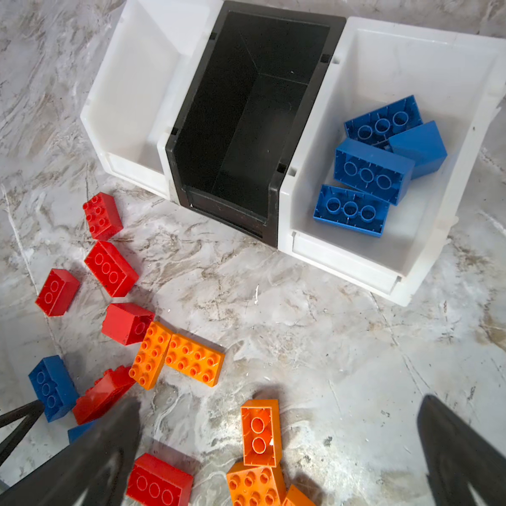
Copying the photo's arrangement of the orange brick at x=258, y=412 and the blue lego at x=351, y=209 onto a shelf, which side would the orange brick at x=258, y=412 occupy, right or left? -> left
If you flipped this picture across its vertical axis, on which side of the orange brick at x=258, y=412 would the blue lego at x=351, y=209 be: right or left? -> left
